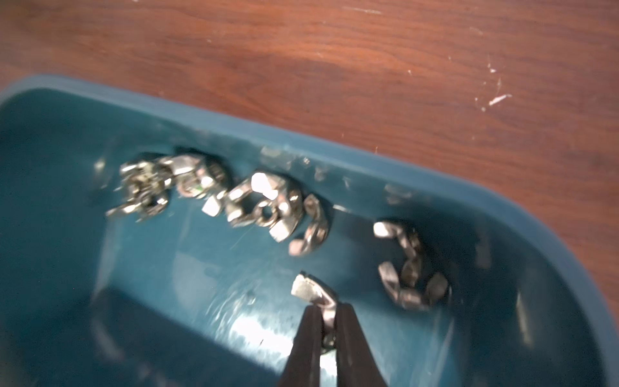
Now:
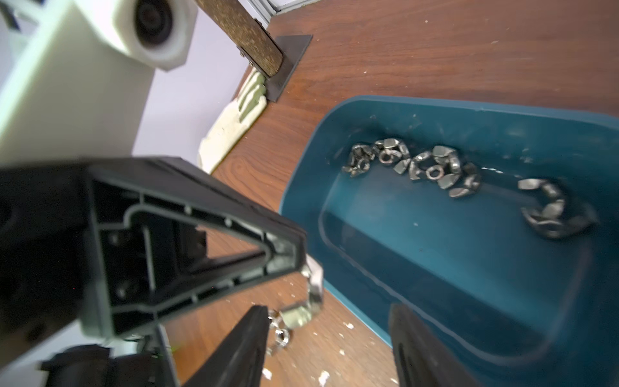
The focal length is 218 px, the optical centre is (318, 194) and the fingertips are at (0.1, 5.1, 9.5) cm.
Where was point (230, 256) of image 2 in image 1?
out of view
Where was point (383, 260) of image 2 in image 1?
[214, 368]
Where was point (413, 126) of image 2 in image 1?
[203, 141]
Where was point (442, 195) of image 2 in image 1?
[279, 250]
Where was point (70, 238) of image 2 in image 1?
out of view
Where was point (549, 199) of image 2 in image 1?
[406, 256]
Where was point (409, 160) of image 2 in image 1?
[223, 193]
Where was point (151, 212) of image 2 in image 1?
out of view
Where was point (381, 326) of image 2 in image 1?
out of view
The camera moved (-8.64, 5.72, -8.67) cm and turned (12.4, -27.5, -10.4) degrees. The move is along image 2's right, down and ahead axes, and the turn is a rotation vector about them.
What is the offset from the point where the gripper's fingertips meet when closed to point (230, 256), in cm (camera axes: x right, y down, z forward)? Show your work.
In image 1: out of view, so can't triangulate
Depth ~ 11.1 cm
Right of the camera ~ -4.5 cm
Down from the camera ~ 2.9 cm
From the fingertips = (right, down, depth) - fingertips = (-4.5, 2.9, 11.1) - (0.1, 5.1, 9.5) = (-4.6, -2.2, 1.6) cm
Between the fingers? no
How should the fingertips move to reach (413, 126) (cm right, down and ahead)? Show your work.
In image 1: (203, 141)
Lens distortion: small
Without the rotation = (203, 141) rotated by (-12.4, 27.5, 10.4) degrees = (324, 185)
Disparity in x = 324 - 413 = -89 px
Pixels from centre = 324 - 318 = 6 px
Depth = (focal length * move right - pixels from centre * move ahead) / disparity = (218 * (-8.64) - 6 * (-8.67)) / (-89) = (-1883.52 - (-52.02)) / (-89) = -1831.5 / (-89) = 20.6 cm
Right of the camera ~ 8.9 cm
Down from the camera ~ -6.0 cm
From the fingertips = (right, down, depth) - fingertips = (8.9, -6.0, 20.6) - (0.1, 5.1, 9.5) = (8.8, -11.1, 11.1) cm
Between the fingers? no
